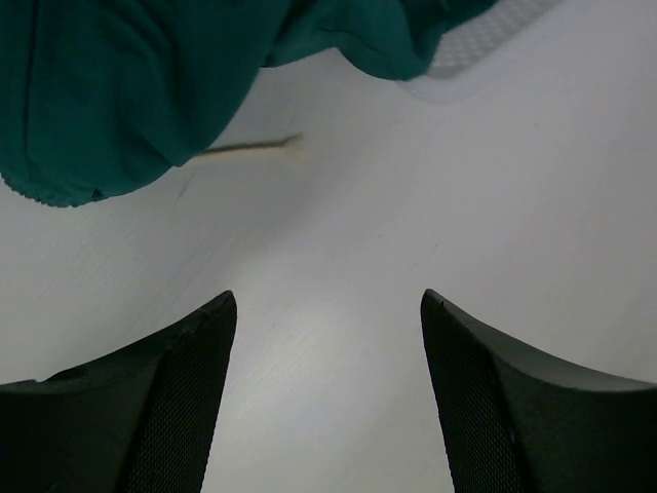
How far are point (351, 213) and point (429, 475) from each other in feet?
0.93

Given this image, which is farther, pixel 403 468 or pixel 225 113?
pixel 403 468

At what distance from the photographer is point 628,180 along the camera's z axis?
16.23 inches

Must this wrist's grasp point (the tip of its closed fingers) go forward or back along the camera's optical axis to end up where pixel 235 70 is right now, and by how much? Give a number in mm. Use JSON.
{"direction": "forward", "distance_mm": 68}

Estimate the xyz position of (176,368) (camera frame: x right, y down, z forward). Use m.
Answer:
(-0.033, 0.028, 0.092)

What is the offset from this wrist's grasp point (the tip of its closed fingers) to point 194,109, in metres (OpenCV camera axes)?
(-0.069, -0.095, 0.080)

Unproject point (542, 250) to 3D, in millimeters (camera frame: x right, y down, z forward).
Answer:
(225, 5, 396)

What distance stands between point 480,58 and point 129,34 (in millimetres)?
282

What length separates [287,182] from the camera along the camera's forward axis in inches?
12.69

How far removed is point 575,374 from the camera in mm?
70

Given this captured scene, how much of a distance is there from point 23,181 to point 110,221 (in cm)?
7.2

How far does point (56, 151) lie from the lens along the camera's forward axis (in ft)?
0.70

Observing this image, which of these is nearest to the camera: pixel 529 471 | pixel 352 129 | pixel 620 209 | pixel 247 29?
pixel 529 471

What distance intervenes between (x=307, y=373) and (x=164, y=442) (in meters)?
0.28

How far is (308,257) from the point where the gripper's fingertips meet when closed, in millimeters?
187

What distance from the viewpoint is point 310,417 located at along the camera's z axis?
1.177 feet

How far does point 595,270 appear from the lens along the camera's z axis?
41.9 centimetres

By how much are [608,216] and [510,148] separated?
148mm

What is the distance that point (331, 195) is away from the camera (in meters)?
0.33

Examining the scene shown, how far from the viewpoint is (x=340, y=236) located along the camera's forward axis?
1.117ft

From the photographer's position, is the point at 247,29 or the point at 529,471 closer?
the point at 529,471

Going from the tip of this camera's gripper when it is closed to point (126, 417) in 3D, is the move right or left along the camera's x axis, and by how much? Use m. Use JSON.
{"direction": "left", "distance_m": 0.032}

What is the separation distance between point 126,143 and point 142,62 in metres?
0.05

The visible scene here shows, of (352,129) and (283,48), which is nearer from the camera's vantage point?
(283,48)

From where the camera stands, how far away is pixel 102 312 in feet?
0.99

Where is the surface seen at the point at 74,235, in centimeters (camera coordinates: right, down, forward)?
(-17.7, -0.7, 29.2)

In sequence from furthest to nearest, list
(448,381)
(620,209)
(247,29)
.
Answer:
(620,209) > (247,29) > (448,381)
